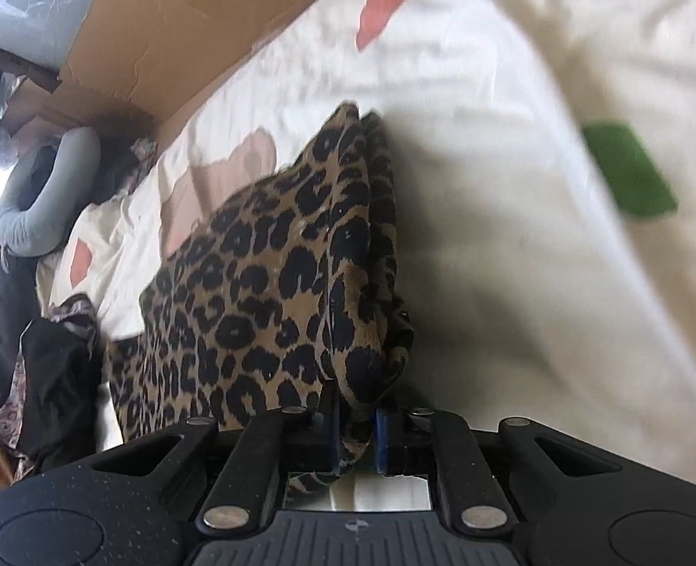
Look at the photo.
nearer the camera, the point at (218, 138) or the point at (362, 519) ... The point at (362, 519)
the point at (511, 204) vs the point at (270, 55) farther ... The point at (270, 55)
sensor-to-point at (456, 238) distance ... 184 millimeters
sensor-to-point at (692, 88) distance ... 115 millimeters
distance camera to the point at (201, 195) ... 397 millimeters
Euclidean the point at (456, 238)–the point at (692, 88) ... 122 millimeters
